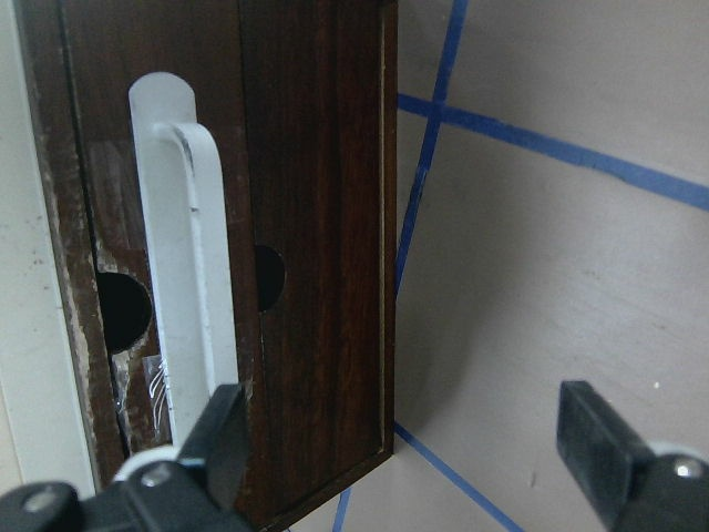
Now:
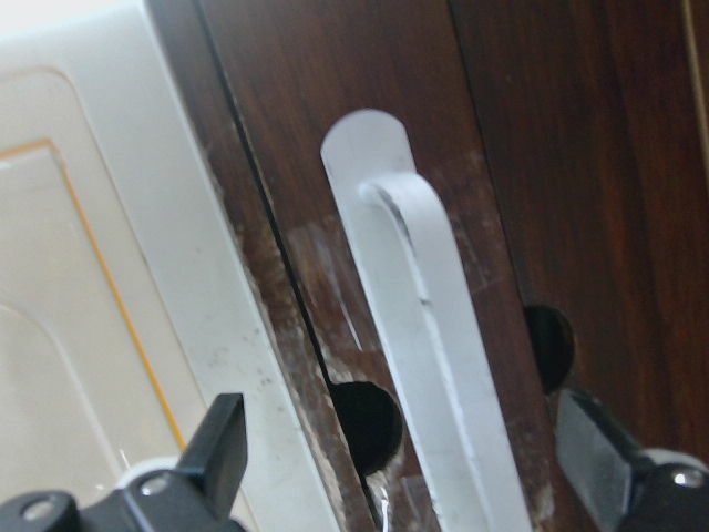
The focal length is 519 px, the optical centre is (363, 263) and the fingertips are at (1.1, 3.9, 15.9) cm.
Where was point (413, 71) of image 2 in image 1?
[207, 59]
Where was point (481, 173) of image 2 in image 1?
[241, 142]
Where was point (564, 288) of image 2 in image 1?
[283, 238]
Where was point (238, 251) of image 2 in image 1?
[40, 147]
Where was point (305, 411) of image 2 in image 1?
[72, 289]
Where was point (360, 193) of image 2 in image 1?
[154, 129]
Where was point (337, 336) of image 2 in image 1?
[112, 233]
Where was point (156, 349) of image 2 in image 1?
out of view
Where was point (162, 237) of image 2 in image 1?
out of view
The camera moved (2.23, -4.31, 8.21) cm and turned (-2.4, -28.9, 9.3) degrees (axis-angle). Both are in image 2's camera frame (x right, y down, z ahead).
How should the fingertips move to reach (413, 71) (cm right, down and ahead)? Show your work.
Same point in image 1: (207, 59)
Lens distortion: small
With the camera's turn undone = (207, 59) rotated by (2.4, 28.9, -9.3) degrees = (441, 47)
Shift in x = 441 - 413 = 28 px
Pixels from centre = 441 - 363 = 78 px
Depth = (focal length × move right - pixels from centre × move ahead) / shift = (519 × 2.23 - 78 × 8.21) / 28 = (1157.37 - 640.38) / 28 = 516.99 / 28 = 18.5 cm
Right of the camera = (x - centre x) × depth / focal length = (413 - 363) × 18.5 / 519 = 1.8 cm
Down from the camera = (y - centre y) × depth / focal length = (71 - 263) × 18.5 / 519 = -6.8 cm
Offset = (right, down, depth) - fingertips = (1.8, -6.8, 18.5) - (1.1, 3.9, 15.9) = (0.7, -10.7, 2.6) cm
Between the fingers? no
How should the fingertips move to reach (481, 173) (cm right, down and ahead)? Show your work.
Same point in image 1: (241, 142)
Lens distortion: small
With the camera's turn undone = (241, 142) rotated by (2.4, 28.9, -9.3) degrees = (487, 118)
Shift in y = 118 - 173 = -55 px
Pixels from centre = 118 - 263 = -145 px
Depth = (focal length × move down - pixels from centre × move ahead) / shift = (519 × (-4.31) - (-145) × 8.21) / (-55) = (-2236.89 - (-1190.45)) / (-55) = -1046.44 / (-55) = 19.0 cm
Right of the camera = (x - centre x) × depth / focal length = (481 - 363) × 19.0 / 519 = 4.3 cm
Down from the camera = (y - centre y) × depth / focal length = (173 - 263) × 19.0 / 519 = -3.3 cm
Offset = (right, down, depth) - fingertips = (4.3, -3.3, 19.0) - (1.1, 3.9, 15.9) = (3.2, -7.2, 3.1) cm
Between the fingers? no
